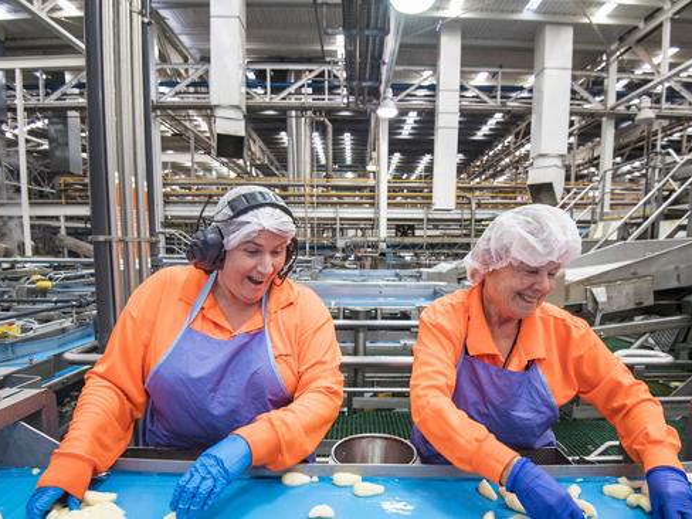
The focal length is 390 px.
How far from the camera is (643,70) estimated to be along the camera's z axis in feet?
32.6

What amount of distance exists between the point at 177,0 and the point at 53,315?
6498 mm

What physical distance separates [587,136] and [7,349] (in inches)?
607

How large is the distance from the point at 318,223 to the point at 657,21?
7.70 metres

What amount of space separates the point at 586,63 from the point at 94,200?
1192 centimetres

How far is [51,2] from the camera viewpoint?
600cm

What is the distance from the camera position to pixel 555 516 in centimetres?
101

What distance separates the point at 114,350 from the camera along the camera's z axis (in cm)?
140

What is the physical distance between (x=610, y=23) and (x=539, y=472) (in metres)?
9.69

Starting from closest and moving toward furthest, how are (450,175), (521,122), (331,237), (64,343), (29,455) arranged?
(29,455) < (64,343) < (450,175) < (331,237) < (521,122)

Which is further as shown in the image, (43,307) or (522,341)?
(43,307)

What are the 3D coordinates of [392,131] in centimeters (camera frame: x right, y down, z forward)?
(152, -420, 1283)

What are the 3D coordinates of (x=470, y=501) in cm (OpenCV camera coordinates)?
(36, 70, 112)

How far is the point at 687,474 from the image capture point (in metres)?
1.22

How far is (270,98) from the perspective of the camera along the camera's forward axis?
27.0 ft

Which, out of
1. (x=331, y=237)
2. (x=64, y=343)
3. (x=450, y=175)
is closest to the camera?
(x=64, y=343)

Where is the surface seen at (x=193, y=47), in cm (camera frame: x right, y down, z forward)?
(-354, -494, 934)

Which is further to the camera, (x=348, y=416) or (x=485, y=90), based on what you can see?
(x=485, y=90)

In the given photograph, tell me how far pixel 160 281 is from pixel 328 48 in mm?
8840

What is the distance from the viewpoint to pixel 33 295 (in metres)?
4.44

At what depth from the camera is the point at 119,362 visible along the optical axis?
1.40 meters

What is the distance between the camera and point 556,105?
7216 millimetres

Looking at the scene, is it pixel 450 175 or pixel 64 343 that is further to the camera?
pixel 450 175
